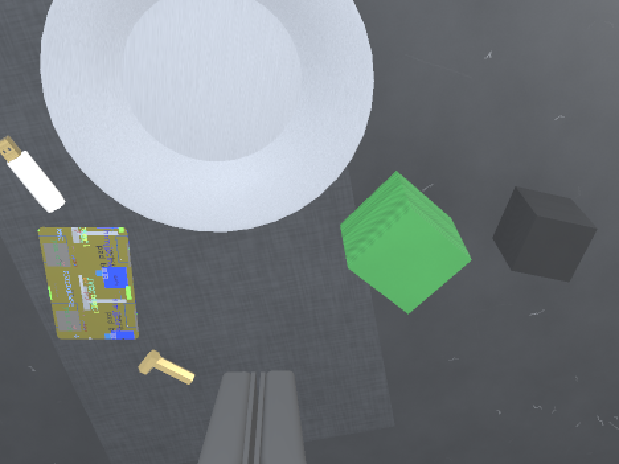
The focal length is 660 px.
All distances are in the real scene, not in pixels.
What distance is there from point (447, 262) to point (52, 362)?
278mm

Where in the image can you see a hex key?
[165, 368]

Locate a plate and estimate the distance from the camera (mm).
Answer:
[206, 70], 351 mm

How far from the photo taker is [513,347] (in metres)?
0.465

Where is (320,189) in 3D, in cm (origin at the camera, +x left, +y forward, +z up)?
(-0.6, 37.2, 2.4)

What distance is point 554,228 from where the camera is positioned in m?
0.373

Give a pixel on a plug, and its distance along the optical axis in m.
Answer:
(31,175), 0.371 m

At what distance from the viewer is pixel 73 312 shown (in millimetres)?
431

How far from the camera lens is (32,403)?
1.542ft

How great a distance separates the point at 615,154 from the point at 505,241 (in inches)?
3.28

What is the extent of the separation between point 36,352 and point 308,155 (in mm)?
237

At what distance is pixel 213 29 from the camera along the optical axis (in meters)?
0.341

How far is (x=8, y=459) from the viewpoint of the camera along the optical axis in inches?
19.53

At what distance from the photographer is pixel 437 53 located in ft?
1.172

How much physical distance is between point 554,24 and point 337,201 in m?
0.156

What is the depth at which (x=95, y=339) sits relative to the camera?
0.443 meters

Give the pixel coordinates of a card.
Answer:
(90, 282)

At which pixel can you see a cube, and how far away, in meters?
[402,243], 0.359 meters

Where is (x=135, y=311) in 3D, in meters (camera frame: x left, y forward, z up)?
(0.115, 0.433, -0.052)
